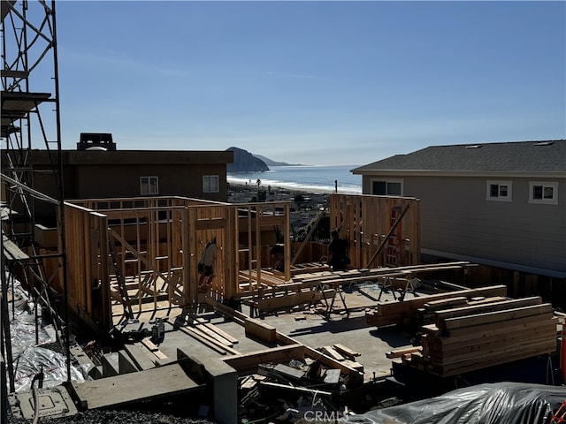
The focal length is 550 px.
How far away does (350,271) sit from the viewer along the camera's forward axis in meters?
14.8

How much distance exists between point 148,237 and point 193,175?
1067 centimetres

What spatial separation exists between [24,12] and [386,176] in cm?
1349

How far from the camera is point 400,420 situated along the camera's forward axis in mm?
7184

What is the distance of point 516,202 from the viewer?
1659 cm

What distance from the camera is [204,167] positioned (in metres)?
26.5

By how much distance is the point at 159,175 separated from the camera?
25406mm

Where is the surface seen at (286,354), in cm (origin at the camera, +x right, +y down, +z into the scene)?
(7, 255, 985)

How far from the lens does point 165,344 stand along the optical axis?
36.2 feet

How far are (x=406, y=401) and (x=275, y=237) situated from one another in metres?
15.0

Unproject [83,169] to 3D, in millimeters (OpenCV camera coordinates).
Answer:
(-8537, -1836, 23578)

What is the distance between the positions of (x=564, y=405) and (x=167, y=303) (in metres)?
9.88

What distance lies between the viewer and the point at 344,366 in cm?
936

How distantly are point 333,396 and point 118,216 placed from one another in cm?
754

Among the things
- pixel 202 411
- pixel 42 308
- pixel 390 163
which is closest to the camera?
pixel 202 411

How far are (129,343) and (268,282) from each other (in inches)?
201

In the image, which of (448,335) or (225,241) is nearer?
(448,335)

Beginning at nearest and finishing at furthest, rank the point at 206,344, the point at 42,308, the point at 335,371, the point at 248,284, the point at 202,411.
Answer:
the point at 202,411 → the point at 335,371 → the point at 206,344 → the point at 42,308 → the point at 248,284

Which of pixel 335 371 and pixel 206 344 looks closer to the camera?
pixel 335 371

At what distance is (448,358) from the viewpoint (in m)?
9.21

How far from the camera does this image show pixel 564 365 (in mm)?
10016

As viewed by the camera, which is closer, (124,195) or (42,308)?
(42,308)

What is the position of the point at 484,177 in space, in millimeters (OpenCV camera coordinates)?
(6416, -1114, 17562)
